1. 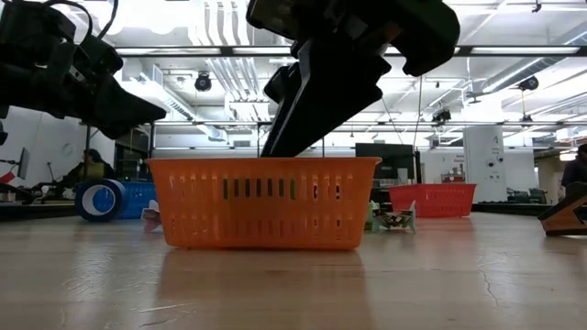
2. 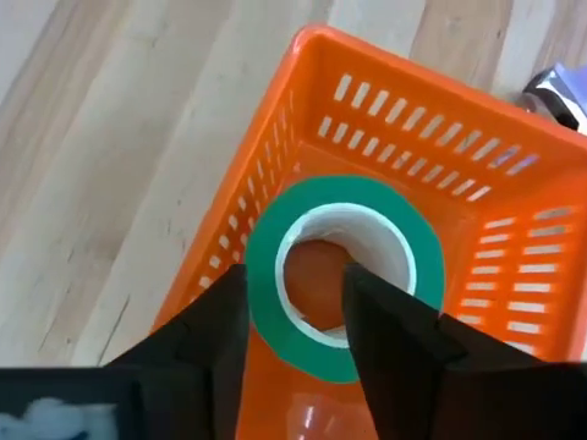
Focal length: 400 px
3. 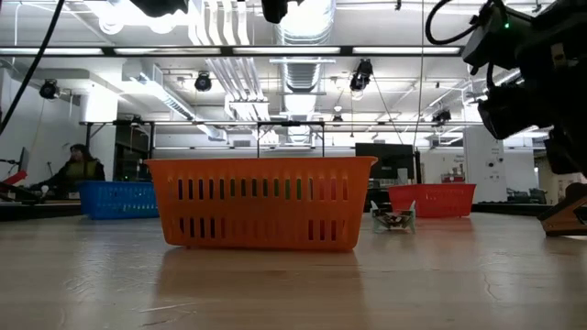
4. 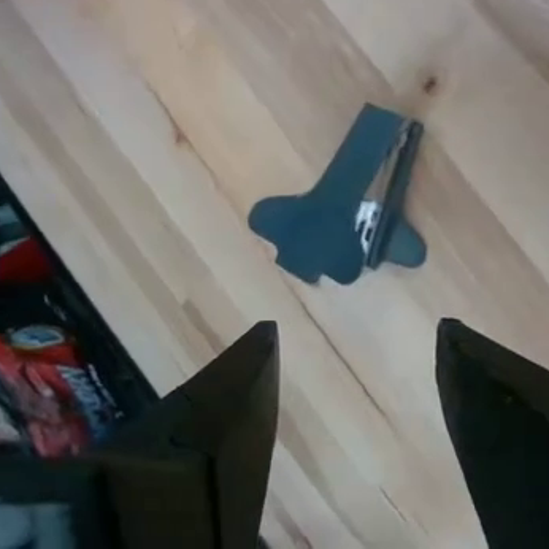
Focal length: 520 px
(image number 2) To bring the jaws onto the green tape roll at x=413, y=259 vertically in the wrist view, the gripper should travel 3mm up.
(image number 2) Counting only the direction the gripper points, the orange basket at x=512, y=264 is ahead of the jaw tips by 36mm.
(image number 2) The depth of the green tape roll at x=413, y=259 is 117mm.
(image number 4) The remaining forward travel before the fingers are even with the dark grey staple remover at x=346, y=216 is 35mm.
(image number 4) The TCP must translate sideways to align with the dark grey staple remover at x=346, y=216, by 4mm left.
